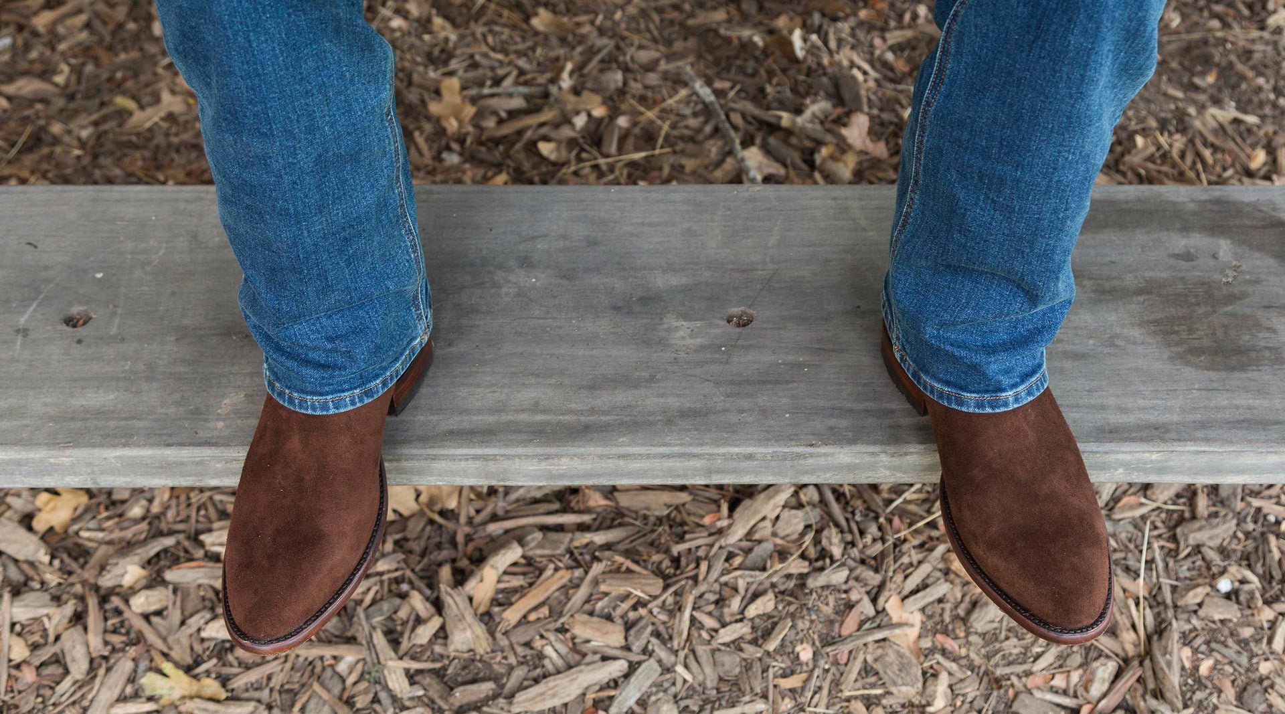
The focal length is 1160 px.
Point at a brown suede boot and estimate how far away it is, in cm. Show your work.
Position in the image: (1022, 512)
Opposite edges: (885, 328), (1091, 638)
Size in pixels = sqrt((1091 - 885)**2 + (638 - 328)**2) = 372 px
Actual size ~ 23.5 cm
Distance = focal length * actual size / size in pixels = 1160 * 23.5 / 372 = 73.3 cm
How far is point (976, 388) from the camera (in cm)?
72.9
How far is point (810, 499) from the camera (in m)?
0.936
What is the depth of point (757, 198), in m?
0.929
